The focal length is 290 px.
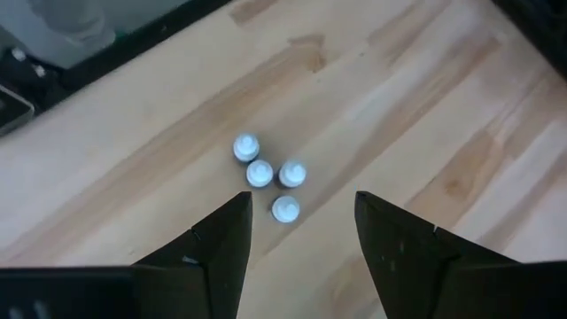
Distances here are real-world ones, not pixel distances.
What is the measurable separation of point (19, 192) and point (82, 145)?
0.051 metres

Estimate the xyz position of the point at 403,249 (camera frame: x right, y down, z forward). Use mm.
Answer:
(31, 23, 73)

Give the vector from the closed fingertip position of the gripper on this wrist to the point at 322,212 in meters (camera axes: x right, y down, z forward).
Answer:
(0.022, 0.024, 0.120)

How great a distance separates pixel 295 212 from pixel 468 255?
0.133m

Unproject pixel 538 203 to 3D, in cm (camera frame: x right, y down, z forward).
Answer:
(23.4, 4.0, 26.0)

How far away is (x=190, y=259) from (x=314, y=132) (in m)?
0.192

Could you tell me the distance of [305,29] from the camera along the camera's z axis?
0.260m

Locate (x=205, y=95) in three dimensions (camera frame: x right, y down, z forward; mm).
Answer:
(-61, -52, 234)

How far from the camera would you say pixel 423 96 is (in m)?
0.265

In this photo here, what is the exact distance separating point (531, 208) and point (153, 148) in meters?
0.329

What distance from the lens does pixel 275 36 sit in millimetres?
254

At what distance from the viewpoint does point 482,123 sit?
0.880ft

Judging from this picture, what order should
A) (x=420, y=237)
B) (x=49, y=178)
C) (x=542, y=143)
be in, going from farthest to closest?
(x=542, y=143) > (x=49, y=178) > (x=420, y=237)

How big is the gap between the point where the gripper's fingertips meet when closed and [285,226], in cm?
11.9

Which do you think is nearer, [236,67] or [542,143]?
[236,67]

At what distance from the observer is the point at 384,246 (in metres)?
0.083

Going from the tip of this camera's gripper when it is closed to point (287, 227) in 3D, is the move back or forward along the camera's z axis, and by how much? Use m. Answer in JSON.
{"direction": "forward", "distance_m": 0.114}

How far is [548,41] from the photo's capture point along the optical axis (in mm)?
287

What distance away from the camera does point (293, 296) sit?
213mm

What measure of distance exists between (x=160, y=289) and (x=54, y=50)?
0.263 metres

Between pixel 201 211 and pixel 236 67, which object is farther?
pixel 236 67

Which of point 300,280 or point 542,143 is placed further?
point 542,143

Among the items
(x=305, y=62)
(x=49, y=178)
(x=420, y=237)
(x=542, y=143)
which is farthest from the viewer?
(x=542, y=143)

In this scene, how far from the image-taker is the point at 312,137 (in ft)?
0.789

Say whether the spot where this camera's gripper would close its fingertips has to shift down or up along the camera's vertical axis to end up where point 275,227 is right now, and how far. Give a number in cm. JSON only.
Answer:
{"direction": "down", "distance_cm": 3.4}

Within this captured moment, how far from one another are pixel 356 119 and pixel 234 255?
19.7cm

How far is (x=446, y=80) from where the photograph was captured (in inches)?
10.71
